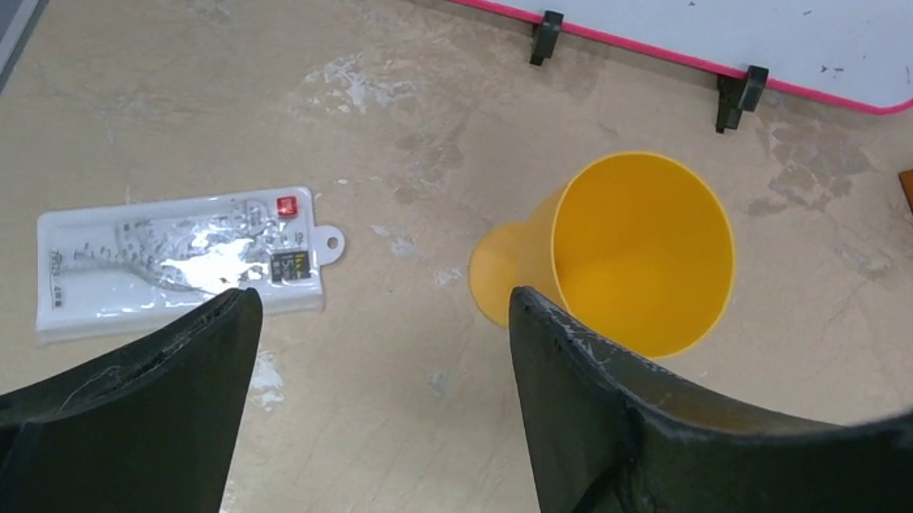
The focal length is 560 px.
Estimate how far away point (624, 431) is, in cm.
7.2
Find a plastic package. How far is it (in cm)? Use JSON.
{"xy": [136, 259], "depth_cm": 35.9}
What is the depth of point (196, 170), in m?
0.377
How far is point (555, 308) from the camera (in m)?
0.123
